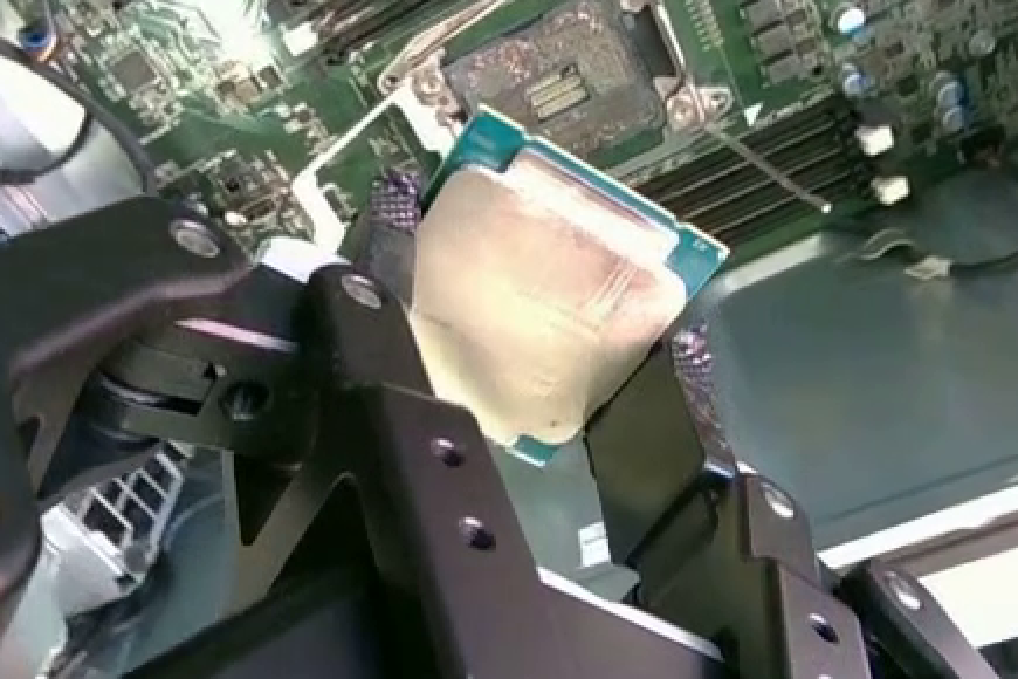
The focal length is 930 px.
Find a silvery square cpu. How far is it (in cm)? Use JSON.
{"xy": [541, 298], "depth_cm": 14.4}
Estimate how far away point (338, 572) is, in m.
0.08
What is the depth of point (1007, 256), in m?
0.28
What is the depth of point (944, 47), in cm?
29.7
